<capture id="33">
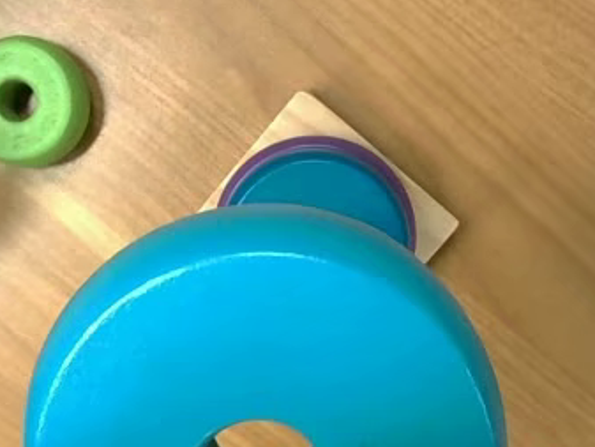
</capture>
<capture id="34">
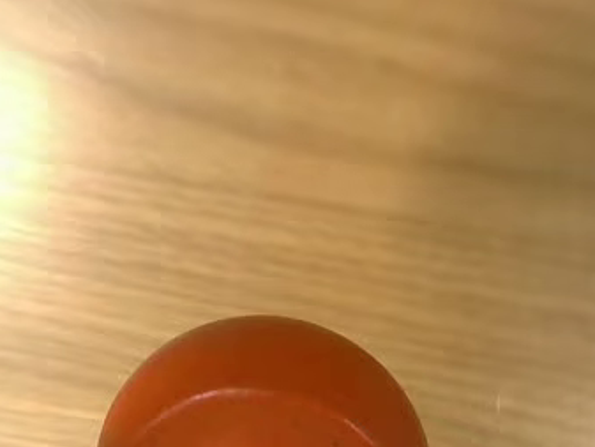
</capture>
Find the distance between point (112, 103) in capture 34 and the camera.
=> Approx. 17.0 cm.
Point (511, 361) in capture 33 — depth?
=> Approx. 30.4 cm.
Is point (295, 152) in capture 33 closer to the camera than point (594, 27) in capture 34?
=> Nope.
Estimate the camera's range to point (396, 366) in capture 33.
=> Approx. 7.9 cm.
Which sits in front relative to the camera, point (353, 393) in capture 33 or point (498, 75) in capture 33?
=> Point (353, 393) in capture 33.
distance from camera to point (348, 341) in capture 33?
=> Approx. 7.9 cm.
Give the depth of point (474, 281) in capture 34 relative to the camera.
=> Approx. 18.1 cm.
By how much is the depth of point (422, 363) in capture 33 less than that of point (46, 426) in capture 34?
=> 12.3 cm.
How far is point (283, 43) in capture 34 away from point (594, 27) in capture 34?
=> Approx. 7.1 cm.
